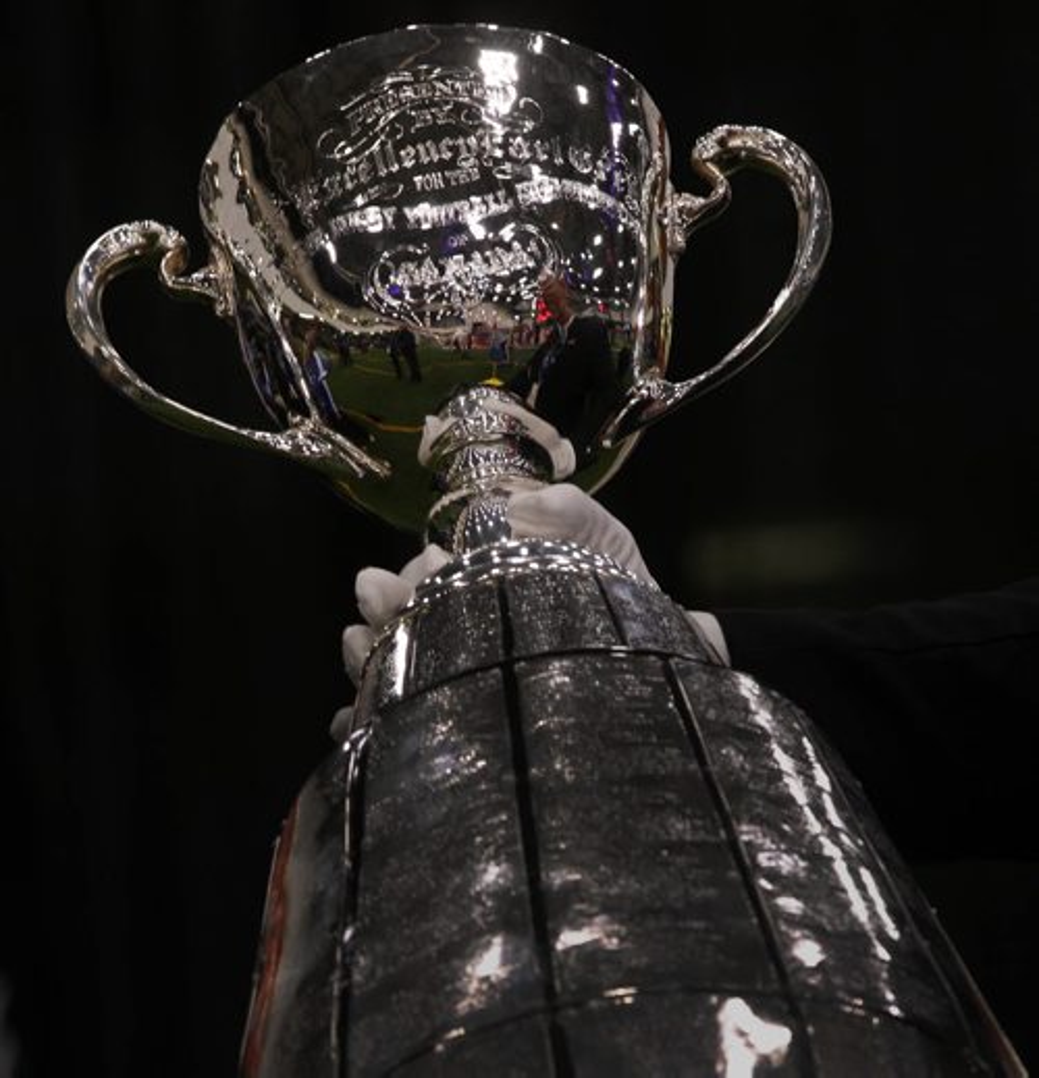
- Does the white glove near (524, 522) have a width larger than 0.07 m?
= Yep
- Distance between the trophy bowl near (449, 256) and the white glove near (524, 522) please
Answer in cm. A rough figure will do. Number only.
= 14
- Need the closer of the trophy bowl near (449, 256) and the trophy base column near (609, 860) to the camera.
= trophy base column
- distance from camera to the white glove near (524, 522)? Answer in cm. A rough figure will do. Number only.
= 117
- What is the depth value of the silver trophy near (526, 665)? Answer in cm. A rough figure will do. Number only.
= 88
